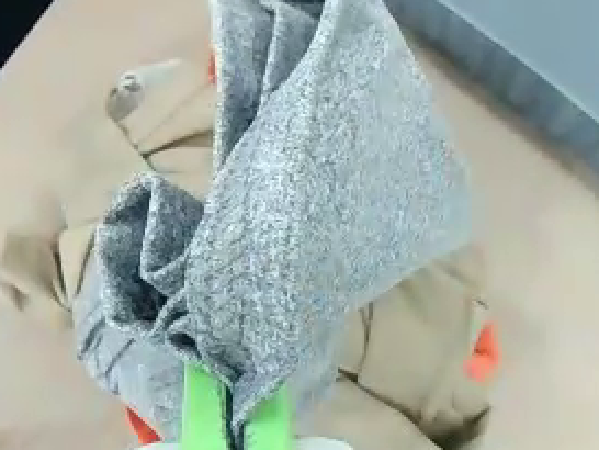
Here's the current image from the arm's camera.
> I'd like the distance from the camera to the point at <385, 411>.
Approximately 44 centimeters
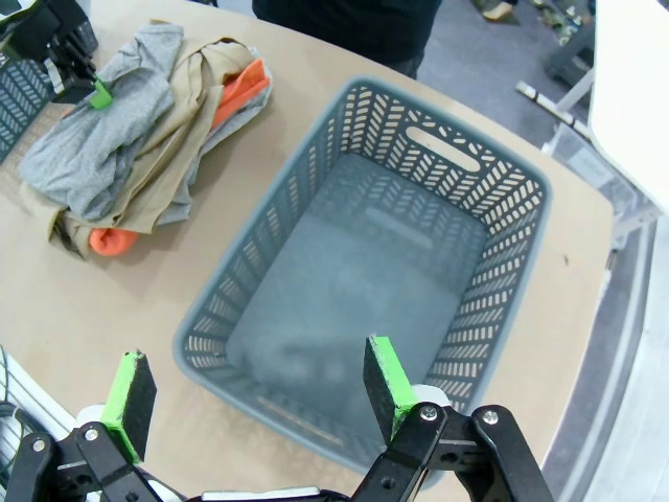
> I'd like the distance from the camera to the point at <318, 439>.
Approximately 26 centimeters
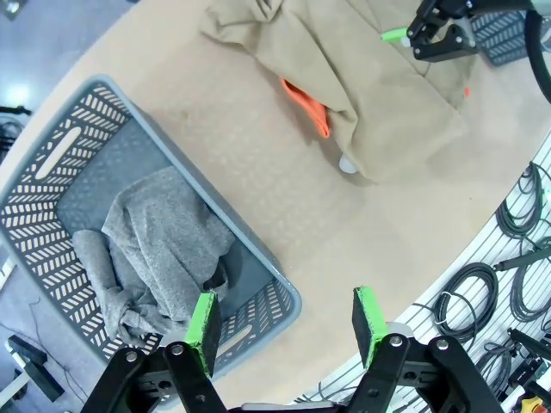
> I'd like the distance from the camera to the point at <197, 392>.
Approximately 8 centimeters
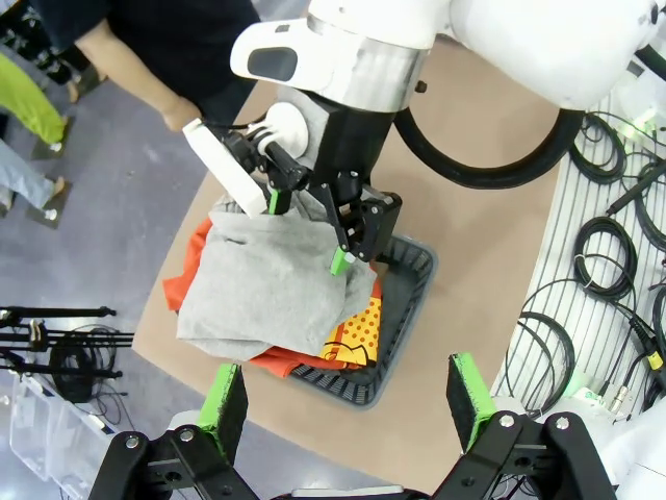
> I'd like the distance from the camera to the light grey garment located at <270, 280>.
Approximately 38 centimeters
